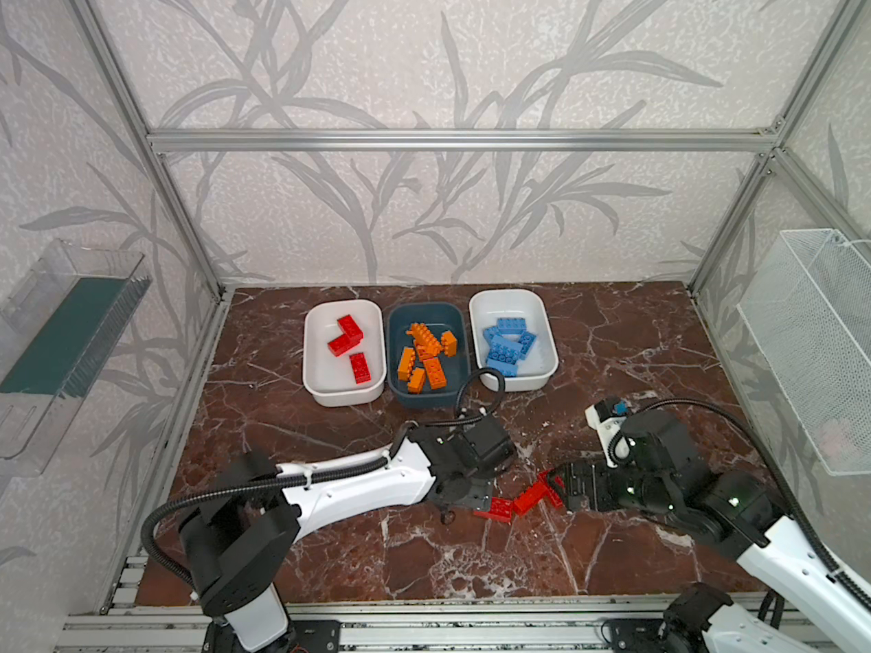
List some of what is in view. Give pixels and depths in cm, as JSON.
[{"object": "small orange lego brick", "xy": [448, 342], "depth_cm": 106.9}, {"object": "blue lego brick", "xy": [526, 339], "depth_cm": 109.1}, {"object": "red lego brick upright", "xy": [352, 337], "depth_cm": 109.1}, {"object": "orange lego brick", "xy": [415, 386], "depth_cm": 101.5}, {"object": "blue lego brick held", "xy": [506, 326], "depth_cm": 113.2}, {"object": "long orange lego brick", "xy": [423, 338], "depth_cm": 108.1}]
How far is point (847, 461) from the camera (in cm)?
72.3
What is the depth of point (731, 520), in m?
0.502
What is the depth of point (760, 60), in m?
0.874
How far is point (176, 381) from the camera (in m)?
1.101
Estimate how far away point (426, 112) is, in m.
0.938
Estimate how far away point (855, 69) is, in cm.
81.1
